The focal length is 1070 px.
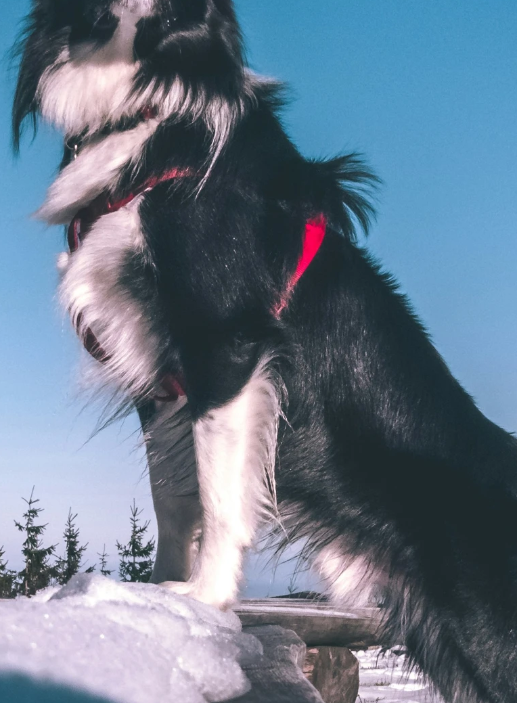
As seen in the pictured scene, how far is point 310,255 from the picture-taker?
311cm

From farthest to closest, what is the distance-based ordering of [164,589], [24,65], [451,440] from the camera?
[24,65], [451,440], [164,589]

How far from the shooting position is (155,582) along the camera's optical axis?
3.13 meters

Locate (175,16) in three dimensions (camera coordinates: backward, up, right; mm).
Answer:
(-3463, 1088, -268)

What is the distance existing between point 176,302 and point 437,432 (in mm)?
801

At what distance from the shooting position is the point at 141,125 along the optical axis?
3.30m

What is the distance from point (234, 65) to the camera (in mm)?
3527

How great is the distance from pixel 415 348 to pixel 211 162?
2.65 feet

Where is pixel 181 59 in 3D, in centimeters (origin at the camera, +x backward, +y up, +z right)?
(-343, 94, -25)

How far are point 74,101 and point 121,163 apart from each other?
408 mm

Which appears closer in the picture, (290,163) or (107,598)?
(107,598)

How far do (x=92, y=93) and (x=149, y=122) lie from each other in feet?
1.01

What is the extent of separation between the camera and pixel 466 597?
275cm

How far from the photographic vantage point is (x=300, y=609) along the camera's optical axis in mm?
5111

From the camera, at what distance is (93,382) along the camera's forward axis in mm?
3405

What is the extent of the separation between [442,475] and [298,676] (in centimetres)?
92

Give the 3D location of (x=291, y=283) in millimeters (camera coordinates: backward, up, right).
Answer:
(-3055, 194, 96)

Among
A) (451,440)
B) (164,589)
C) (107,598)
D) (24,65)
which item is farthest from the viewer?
(24,65)

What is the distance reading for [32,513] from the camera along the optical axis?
10.4 meters

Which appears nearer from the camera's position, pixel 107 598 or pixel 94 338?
pixel 107 598

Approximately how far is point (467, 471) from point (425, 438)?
148mm

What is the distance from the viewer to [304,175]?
3.25 meters

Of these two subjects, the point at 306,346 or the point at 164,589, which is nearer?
the point at 164,589
